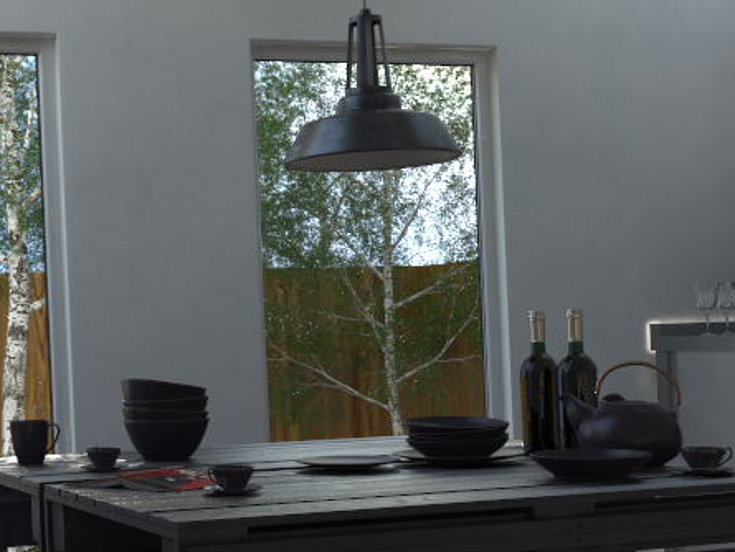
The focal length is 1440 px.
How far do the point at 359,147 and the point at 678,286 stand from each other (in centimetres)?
272

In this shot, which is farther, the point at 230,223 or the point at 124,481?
the point at 230,223

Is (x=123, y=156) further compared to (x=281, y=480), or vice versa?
(x=123, y=156)

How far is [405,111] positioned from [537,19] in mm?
2252

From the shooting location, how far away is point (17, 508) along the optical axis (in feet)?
12.5

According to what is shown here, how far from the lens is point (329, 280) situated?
5260 millimetres

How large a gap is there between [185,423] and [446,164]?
218 centimetres

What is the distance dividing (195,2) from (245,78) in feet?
1.01

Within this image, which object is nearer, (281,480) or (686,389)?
(281,480)

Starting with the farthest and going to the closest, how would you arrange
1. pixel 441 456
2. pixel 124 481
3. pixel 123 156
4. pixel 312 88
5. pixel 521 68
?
pixel 521 68, pixel 312 88, pixel 123 156, pixel 441 456, pixel 124 481

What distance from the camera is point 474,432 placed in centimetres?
335

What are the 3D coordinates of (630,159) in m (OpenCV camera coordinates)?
(0.95, -0.43, 5.82)

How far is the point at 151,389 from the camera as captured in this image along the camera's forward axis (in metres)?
3.59

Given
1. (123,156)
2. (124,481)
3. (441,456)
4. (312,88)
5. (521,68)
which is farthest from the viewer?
(521,68)

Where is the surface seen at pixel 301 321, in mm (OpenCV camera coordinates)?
(-236, 160, 5195)

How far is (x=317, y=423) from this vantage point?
5205 mm

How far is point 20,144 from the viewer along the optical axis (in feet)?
15.6

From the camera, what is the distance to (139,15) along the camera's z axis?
4.88 meters

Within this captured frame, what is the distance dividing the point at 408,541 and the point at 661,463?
2.82ft

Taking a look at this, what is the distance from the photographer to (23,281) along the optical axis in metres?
4.72

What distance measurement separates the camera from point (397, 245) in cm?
540

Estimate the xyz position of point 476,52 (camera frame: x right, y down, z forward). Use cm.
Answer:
(38, -81, 558)

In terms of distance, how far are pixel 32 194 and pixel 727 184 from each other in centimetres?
275
